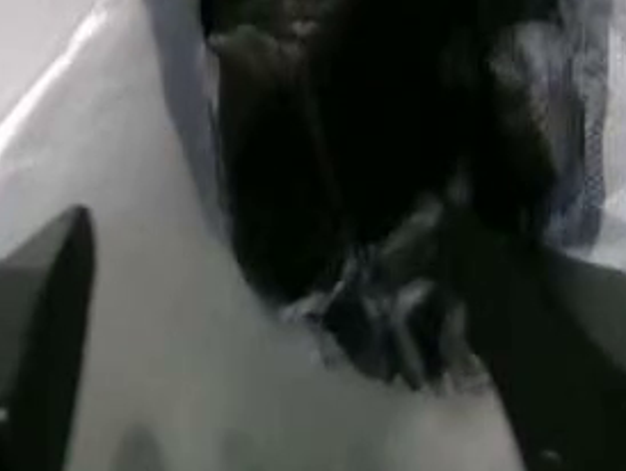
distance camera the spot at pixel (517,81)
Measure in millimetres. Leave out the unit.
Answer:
107
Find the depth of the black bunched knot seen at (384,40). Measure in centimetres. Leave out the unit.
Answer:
10.5
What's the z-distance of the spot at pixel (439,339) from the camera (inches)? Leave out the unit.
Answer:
4.6
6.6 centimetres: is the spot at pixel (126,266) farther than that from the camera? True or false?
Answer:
true
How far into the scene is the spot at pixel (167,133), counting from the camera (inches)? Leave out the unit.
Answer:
5.2
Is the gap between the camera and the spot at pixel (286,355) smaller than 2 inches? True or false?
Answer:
false
